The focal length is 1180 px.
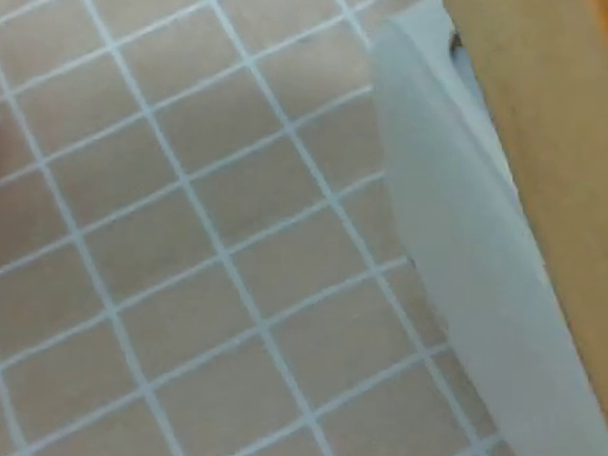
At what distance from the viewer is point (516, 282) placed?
0.297m

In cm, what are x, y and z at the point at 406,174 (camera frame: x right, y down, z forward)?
(3.1, -1.6, 35.6)

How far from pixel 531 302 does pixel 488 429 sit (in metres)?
0.143

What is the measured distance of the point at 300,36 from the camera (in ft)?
1.701

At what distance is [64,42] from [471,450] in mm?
259

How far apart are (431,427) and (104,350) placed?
5.16 inches

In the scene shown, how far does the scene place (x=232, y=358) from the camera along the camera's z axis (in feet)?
1.491

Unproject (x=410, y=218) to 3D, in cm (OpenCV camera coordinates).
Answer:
(3.5, -0.3, 38.2)

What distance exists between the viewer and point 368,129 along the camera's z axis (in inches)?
19.31

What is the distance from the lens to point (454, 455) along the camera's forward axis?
1.386ft

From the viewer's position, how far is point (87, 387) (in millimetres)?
459

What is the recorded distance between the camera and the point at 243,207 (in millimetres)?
484

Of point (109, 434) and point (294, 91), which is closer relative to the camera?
point (109, 434)

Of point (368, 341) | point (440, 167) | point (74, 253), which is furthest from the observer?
point (74, 253)

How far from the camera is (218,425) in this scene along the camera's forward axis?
443 mm

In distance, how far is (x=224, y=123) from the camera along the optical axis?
19.83 inches

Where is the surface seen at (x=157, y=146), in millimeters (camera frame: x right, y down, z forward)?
(-62, -35, 503)

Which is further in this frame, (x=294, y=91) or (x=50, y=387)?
(x=294, y=91)

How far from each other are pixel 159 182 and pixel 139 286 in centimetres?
4.7

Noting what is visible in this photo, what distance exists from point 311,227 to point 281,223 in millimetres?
13

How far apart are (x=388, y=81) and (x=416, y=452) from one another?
0.158 m

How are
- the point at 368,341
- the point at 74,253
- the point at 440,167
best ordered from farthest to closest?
1. the point at 74,253
2. the point at 368,341
3. the point at 440,167
